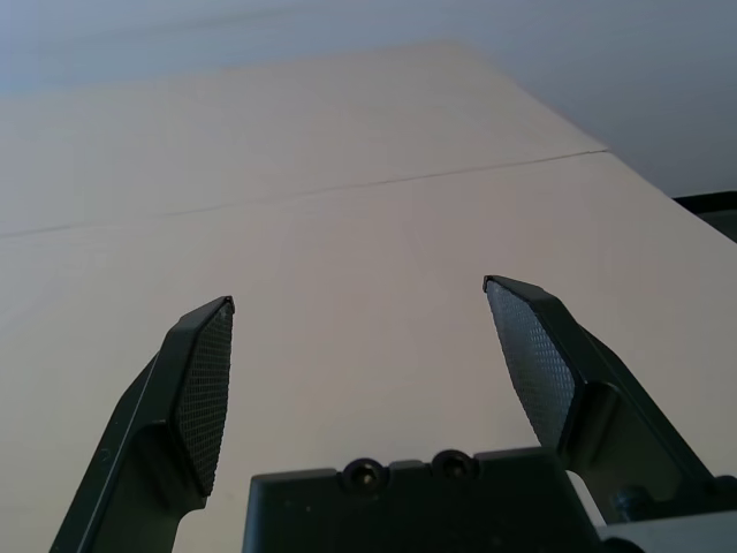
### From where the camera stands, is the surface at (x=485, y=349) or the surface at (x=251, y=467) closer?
surface at (x=251, y=467)

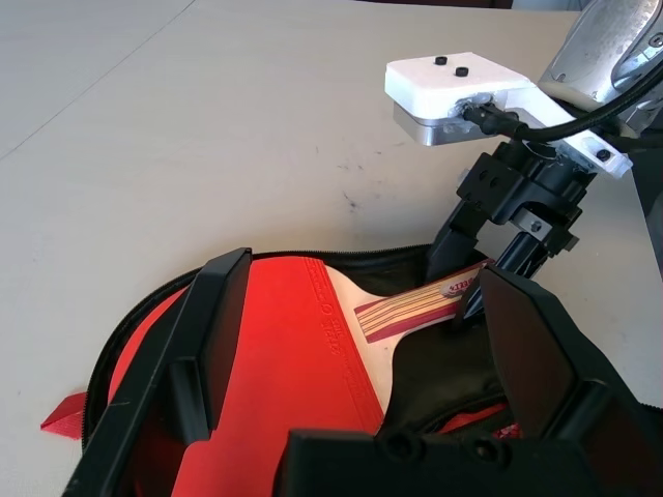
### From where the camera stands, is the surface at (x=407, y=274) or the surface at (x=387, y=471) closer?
surface at (x=387, y=471)

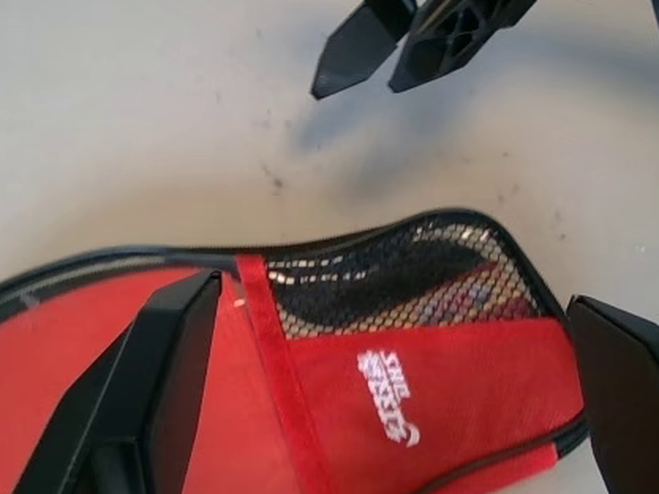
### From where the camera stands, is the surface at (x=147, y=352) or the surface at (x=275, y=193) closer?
surface at (x=147, y=352)

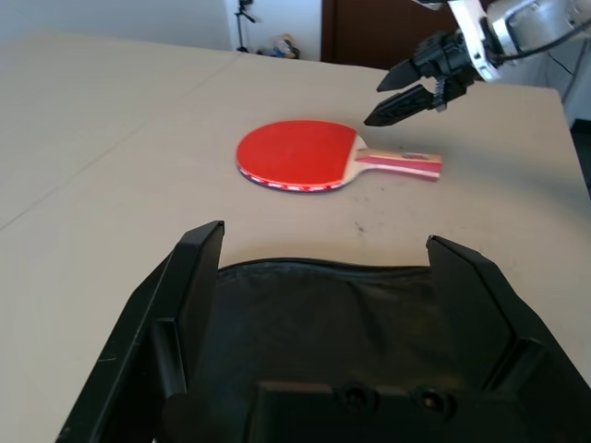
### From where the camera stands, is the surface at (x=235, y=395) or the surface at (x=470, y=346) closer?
surface at (x=470, y=346)

